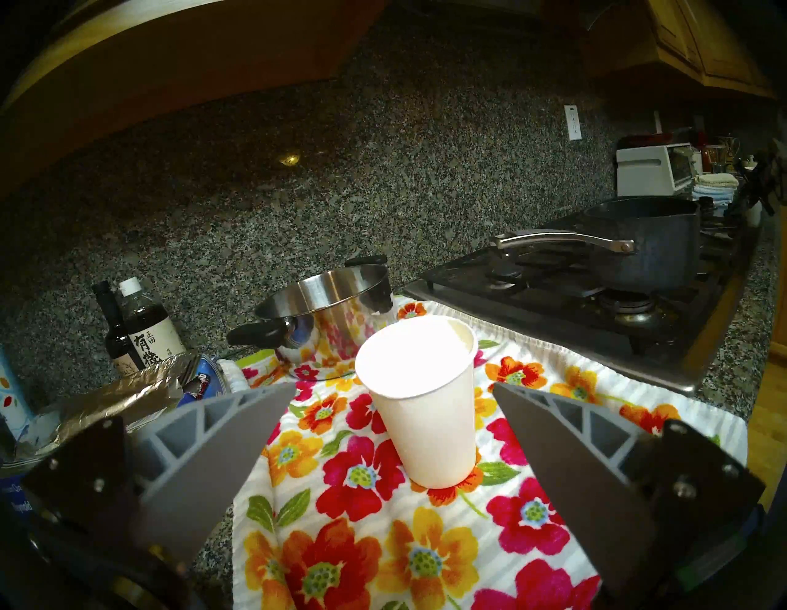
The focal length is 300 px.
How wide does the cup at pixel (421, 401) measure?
66 millimeters

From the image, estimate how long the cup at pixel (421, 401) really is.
124 millimeters

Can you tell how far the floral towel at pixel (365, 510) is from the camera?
206 millimeters

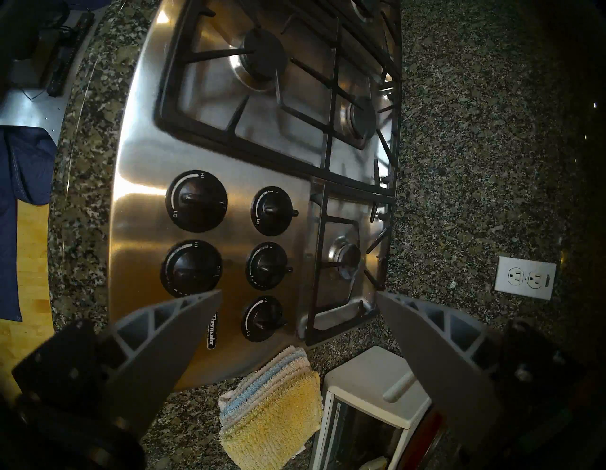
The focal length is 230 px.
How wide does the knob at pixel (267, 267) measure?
67 millimeters

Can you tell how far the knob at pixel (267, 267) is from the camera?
308 millimeters

